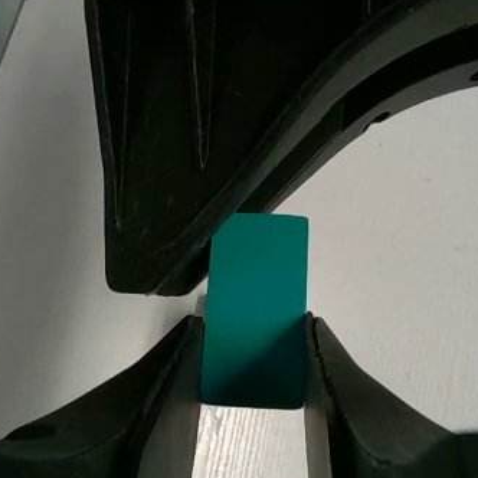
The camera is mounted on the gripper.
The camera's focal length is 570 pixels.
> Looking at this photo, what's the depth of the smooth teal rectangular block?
136 millimetres
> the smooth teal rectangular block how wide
25 millimetres
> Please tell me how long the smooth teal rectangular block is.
49 millimetres
